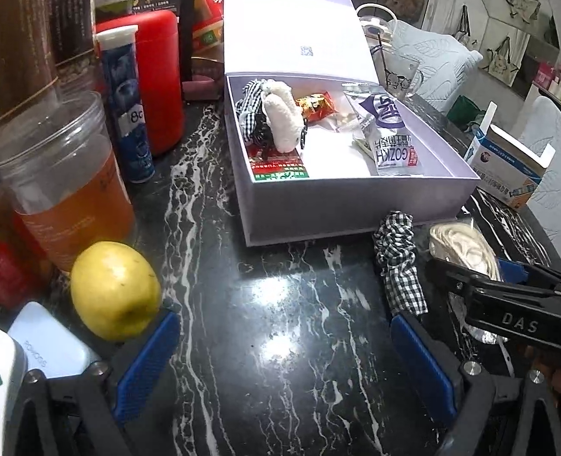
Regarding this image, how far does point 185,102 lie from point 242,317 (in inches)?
13.22

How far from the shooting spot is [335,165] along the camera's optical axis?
27.0 centimetres

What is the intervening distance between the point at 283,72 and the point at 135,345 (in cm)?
33.4

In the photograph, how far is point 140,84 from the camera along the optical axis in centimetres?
18.8

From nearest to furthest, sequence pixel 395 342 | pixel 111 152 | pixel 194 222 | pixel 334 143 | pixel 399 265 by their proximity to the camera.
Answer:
1. pixel 395 342
2. pixel 111 152
3. pixel 399 265
4. pixel 194 222
5. pixel 334 143

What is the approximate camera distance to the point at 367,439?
0.110 meters

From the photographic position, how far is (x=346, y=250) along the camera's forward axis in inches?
7.91

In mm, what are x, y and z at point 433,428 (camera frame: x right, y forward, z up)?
(98, 112, -127)

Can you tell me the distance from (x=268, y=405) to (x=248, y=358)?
0.100ft

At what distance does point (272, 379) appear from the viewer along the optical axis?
133 millimetres

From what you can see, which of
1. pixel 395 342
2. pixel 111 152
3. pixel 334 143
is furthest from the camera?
pixel 334 143

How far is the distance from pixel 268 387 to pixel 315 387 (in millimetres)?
27

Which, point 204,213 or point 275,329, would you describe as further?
point 204,213

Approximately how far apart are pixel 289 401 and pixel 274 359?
0.027m

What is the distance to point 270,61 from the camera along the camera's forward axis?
0.298m

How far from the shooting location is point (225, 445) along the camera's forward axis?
10.4 cm

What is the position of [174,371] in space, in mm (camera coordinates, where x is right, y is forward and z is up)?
(-62, 128, -82)

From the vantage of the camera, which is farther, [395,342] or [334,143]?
[334,143]

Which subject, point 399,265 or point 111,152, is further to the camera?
point 399,265

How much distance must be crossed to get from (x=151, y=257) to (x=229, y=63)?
0.838 feet

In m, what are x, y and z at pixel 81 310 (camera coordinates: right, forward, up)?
(-0.104, 0.104, -0.042)

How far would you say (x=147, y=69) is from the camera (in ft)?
0.604

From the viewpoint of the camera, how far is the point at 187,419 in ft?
0.363
